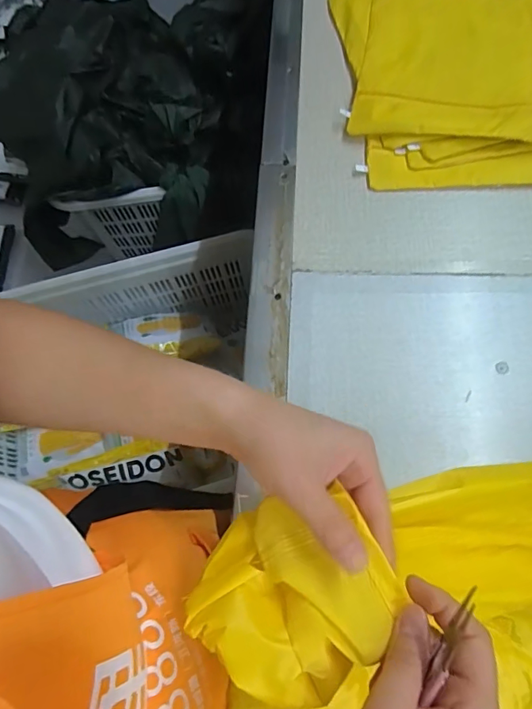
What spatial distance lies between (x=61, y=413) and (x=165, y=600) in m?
0.160

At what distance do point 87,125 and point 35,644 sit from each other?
1221mm

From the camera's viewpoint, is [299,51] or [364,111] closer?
[364,111]

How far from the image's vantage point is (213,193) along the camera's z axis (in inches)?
44.08

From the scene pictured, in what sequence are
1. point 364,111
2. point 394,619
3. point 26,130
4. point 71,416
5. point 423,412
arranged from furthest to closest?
point 26,130 > point 364,111 > point 423,412 > point 71,416 > point 394,619

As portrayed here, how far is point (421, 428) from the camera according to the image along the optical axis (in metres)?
0.461

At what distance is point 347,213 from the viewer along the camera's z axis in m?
0.578

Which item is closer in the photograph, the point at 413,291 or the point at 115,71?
the point at 413,291

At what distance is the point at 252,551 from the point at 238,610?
0.107 ft

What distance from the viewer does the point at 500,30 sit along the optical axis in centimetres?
64.1

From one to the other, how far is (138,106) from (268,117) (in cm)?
65.6

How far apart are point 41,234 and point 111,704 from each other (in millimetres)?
1337

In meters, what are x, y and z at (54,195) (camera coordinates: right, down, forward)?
(-0.506, -0.382, 1.148)

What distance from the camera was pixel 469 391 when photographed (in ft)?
1.545

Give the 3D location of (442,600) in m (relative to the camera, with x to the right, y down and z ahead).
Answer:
(0.092, 0.128, 0.224)

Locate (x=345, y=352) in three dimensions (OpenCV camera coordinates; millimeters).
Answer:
(91, -2, 504)

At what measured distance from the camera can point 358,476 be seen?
0.824ft

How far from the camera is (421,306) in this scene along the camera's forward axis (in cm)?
51.6

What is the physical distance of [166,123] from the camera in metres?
1.133

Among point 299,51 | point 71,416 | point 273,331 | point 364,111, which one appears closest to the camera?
point 71,416

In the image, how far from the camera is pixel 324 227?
0.569 metres

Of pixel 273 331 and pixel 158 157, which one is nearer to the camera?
pixel 273 331

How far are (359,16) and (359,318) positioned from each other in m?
0.489
